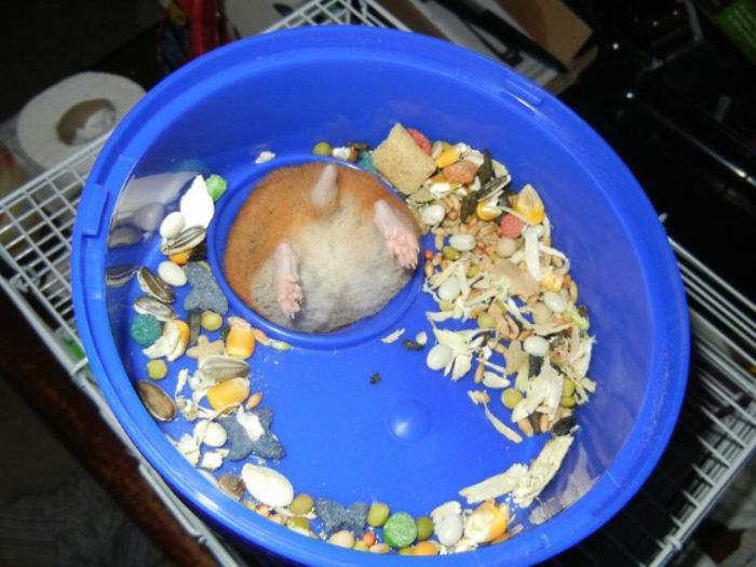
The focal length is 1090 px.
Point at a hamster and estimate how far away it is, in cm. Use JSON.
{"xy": [321, 246], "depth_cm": 33.8}
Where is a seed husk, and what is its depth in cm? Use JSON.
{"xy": [224, 367], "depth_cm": 32.3}
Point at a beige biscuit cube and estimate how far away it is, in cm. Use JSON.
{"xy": [403, 161], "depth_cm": 34.3}
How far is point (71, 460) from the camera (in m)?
0.389
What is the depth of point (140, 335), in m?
0.324
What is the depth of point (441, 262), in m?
0.353
